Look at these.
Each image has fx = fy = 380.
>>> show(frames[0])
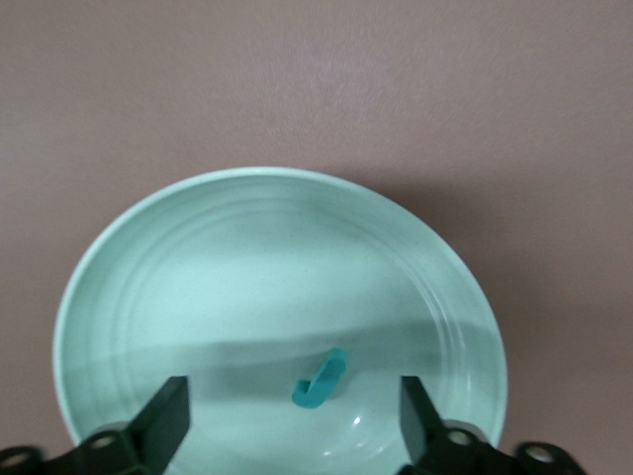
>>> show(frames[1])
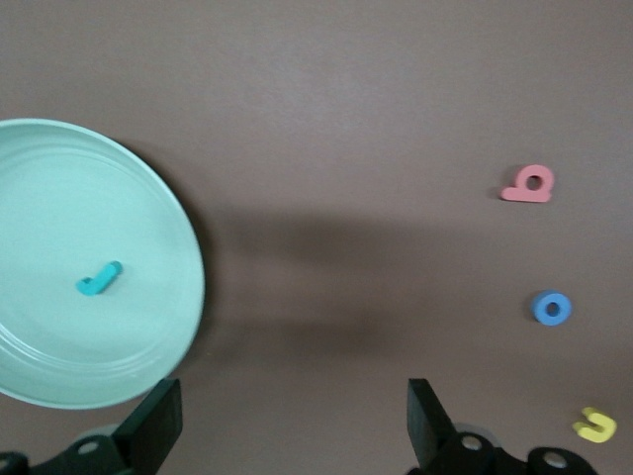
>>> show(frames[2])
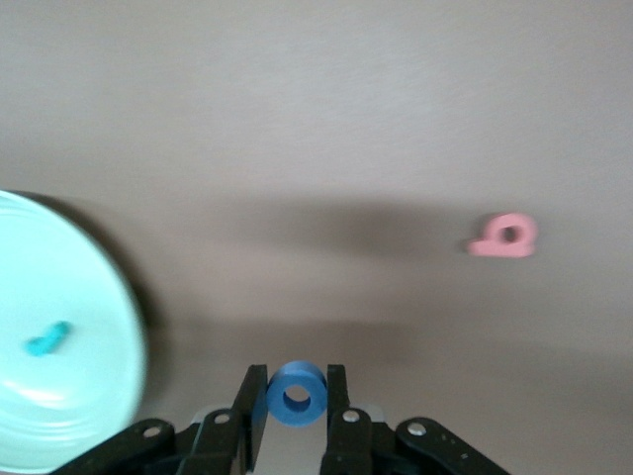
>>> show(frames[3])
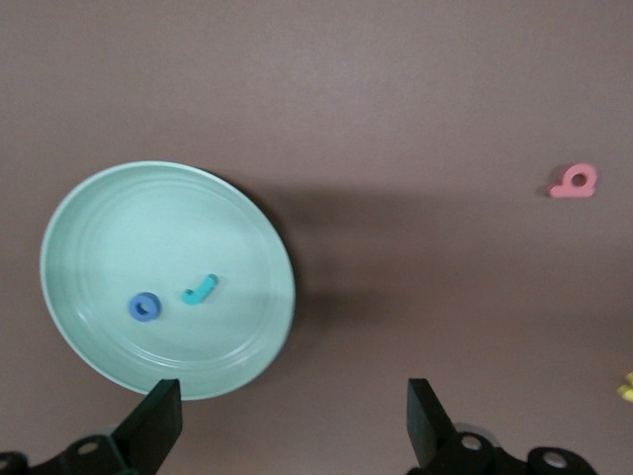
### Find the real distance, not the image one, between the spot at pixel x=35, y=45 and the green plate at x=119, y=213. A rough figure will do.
About 13 centimeters

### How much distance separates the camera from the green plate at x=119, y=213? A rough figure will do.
About 30 centimeters

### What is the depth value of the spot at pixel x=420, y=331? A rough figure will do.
About 33 centimeters

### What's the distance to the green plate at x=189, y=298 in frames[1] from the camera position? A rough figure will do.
About 26 centimeters

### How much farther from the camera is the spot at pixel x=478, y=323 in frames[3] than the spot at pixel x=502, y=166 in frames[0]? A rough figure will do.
16 centimeters

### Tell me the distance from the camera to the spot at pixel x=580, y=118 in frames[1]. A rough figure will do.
About 25 centimeters

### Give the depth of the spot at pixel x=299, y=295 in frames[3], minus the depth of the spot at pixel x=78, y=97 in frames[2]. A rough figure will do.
9 centimeters

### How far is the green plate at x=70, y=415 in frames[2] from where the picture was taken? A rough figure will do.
About 27 centimeters

